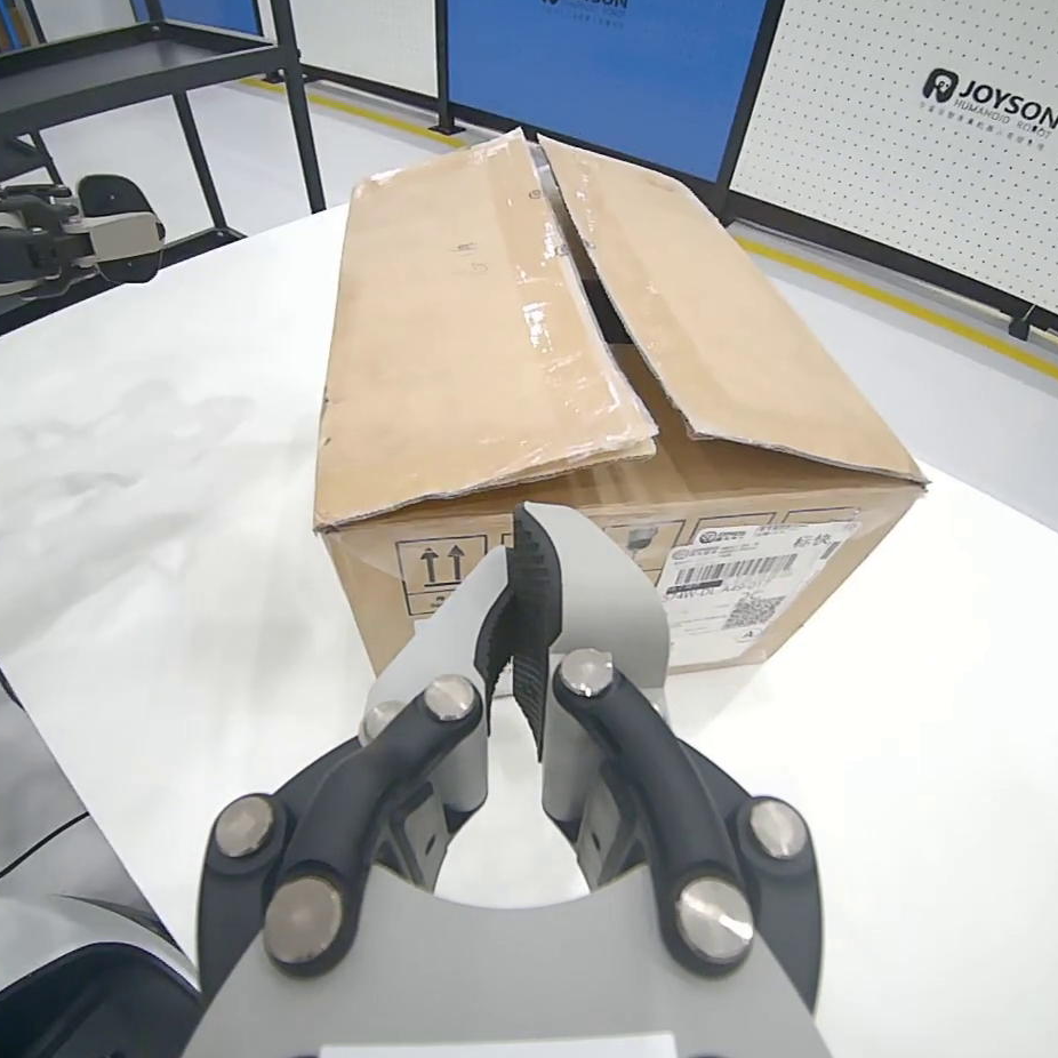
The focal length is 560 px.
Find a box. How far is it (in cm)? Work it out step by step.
Location: (569, 336)
Edge pixels: (324, 402), (864, 398)
Span in pixels = √((864 - 324)² + (402 - 398)²) = 540 px
Actual span ≈ 22.0 cm
Depth = focal length × actual span / span in pixels = 560 × 22.0 / 540 = 22.8 cm
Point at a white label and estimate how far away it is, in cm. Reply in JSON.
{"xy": [721, 587], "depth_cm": 25.8}
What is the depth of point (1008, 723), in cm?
32.9
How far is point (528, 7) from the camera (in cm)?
211.1
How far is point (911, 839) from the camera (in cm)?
28.8
